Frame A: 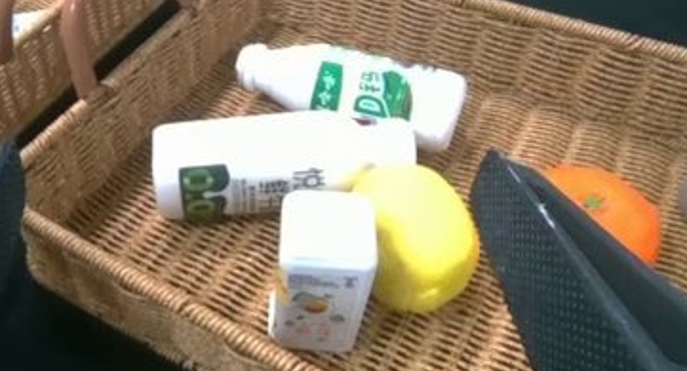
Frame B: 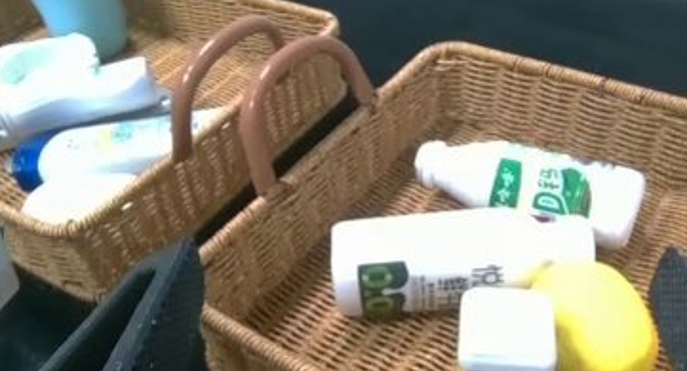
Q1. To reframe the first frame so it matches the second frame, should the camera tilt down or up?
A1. up

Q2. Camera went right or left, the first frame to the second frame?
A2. left

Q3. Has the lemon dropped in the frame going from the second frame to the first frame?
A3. no

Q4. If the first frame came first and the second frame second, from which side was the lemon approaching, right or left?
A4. left

